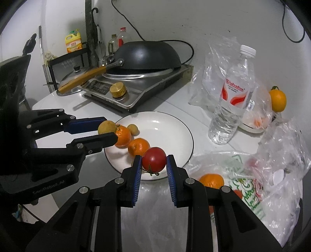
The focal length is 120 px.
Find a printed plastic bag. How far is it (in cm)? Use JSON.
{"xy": [248, 185], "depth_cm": 16.8}
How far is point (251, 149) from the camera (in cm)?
23.9
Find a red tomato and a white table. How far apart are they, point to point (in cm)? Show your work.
Red tomato: at (154, 159), depth: about 11.1 cm
White table: at (171, 104), depth: about 38.2 cm
Offset across the image: about 11.7 cm
Depth offset = 38.2 - 11.1 = 27.1 cm
Total distance = sqrt(offset across the image^2 + depth offset^2) = sqrt(11.7^2 + 27.1^2) = 29.5 cm
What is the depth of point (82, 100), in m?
0.42
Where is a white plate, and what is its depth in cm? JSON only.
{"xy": [171, 124], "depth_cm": 27.8}
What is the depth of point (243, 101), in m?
0.17
